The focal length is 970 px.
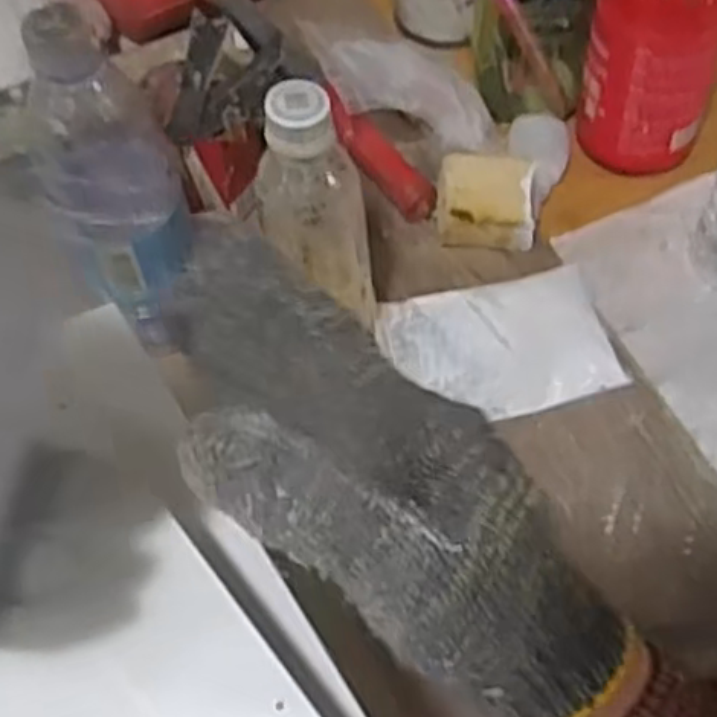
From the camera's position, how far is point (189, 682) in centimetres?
27.4

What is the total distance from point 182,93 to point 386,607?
46.8 centimetres

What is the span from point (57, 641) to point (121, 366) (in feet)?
0.40

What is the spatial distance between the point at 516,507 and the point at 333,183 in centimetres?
29.0

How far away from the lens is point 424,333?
1.982ft

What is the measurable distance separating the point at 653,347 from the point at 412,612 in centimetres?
43.7

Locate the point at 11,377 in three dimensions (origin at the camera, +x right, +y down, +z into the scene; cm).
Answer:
(-7.9, 0.6, 23.3)

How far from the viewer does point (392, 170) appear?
661mm

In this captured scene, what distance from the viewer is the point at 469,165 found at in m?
0.63

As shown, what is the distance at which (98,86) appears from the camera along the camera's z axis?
1.597 feet

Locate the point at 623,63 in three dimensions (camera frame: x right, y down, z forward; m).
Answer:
(0.165, -0.176, 0.636)

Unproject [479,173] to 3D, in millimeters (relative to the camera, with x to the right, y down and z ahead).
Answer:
(77, -109, 628)

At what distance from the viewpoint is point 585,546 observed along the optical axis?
1.705 feet

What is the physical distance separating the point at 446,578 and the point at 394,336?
37.8 cm

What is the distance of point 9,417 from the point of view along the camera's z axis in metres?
0.23

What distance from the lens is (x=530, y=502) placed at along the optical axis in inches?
9.75

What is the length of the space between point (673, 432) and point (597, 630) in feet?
1.10

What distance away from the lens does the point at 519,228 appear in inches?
24.95
